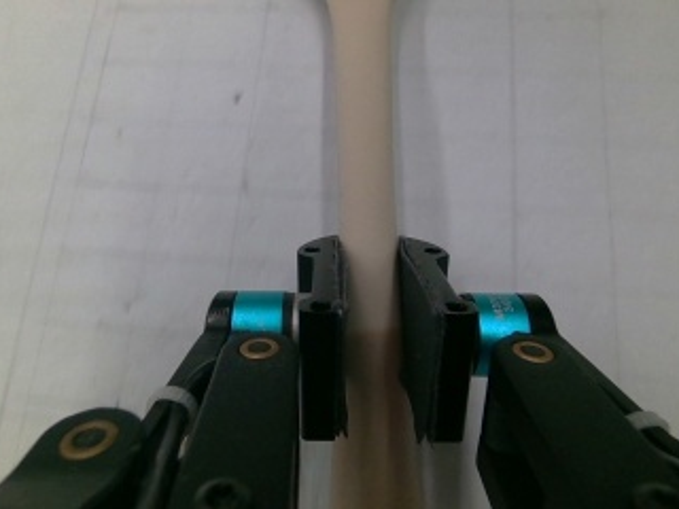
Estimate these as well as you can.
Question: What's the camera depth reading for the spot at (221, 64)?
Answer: 13.4 cm.

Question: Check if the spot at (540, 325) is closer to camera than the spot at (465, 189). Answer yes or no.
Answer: Yes.

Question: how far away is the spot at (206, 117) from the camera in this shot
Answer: 13.0 cm.

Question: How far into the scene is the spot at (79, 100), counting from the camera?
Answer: 13.4 cm.

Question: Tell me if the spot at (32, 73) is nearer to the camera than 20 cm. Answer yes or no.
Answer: Yes.

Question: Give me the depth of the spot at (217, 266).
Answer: 12.0 cm.

